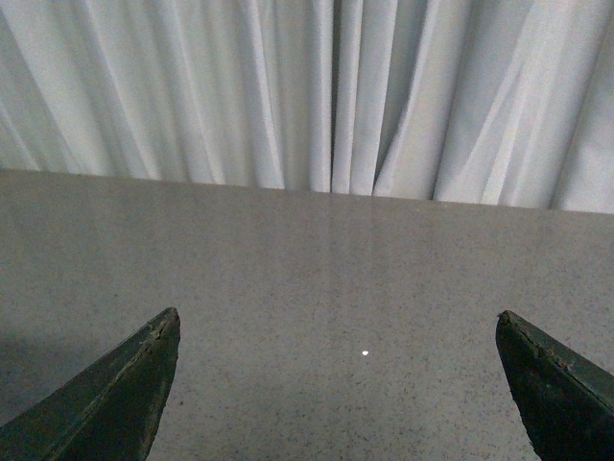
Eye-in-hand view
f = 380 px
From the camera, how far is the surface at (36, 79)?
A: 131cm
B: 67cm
B

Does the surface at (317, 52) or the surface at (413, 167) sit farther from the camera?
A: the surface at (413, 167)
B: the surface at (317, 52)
A

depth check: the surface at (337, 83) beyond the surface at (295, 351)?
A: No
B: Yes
B

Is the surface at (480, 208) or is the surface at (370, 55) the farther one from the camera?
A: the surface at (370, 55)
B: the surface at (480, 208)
B

